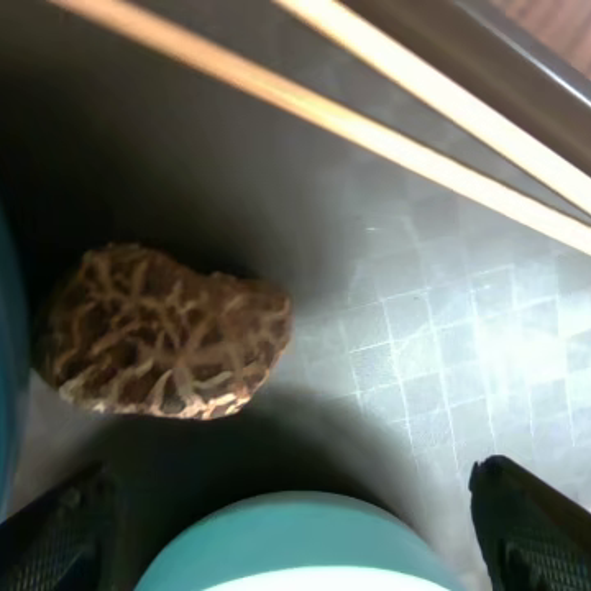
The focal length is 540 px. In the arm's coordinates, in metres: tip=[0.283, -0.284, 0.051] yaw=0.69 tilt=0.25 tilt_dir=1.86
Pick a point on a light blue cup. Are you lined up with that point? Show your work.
Light blue cup: at (289, 540)
Where the gripper would land: (277, 370)
Gap right in the image ~ 0.001 m
Gap up in the image ~ -0.030 m
Image right, in the arm's axes = (cos(yaw), sin(yaw)) = (cos(0.69), sin(0.69)) = (0.771, 0.637)
Image up, in the arm's axes = (-sin(yaw), cos(yaw)) = (-0.637, 0.771)
Move = gap right * image right + gap up * image up = 0.001 * (0.771, 0.637) + (-0.030) * (-0.637, 0.771) = (0.020, -0.022) m
Goal = tip + move = (0.283, -0.284) + (0.020, -0.022) = (0.303, -0.306) m
Distance to move = sqrt(0.020**2 + (-0.022)**2) = 0.030 m
Lined up (within 0.02 m)? 0.030 >= 0.02, so no
